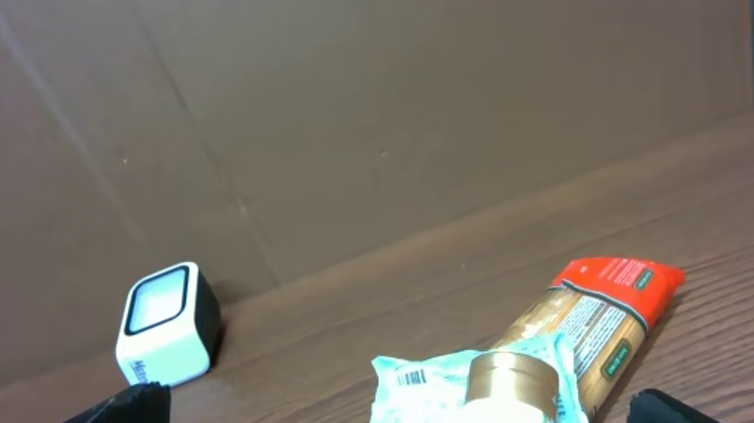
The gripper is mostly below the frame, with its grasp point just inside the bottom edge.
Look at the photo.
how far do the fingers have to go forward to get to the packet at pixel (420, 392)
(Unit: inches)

6.0 inches

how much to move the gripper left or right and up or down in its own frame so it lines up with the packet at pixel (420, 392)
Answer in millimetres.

13 millimetres to the right / 135 millimetres down

